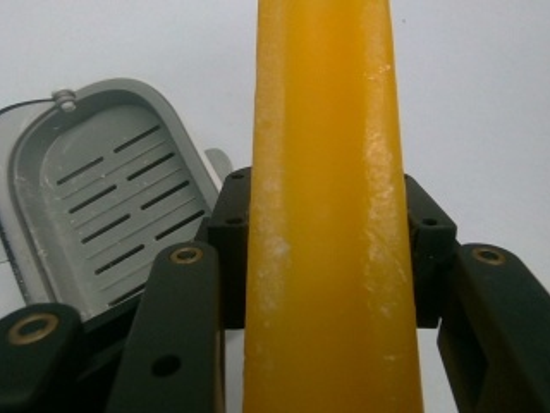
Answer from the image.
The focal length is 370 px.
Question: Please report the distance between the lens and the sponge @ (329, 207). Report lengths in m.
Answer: 0.072 metres.

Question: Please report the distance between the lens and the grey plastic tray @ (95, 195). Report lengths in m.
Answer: 0.181 metres.

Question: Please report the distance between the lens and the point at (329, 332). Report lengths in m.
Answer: 0.067 metres.

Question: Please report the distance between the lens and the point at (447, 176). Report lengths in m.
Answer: 0.245 metres.

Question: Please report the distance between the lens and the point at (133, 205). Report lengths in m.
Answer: 0.178 metres.

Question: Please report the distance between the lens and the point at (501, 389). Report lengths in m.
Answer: 0.055 metres.

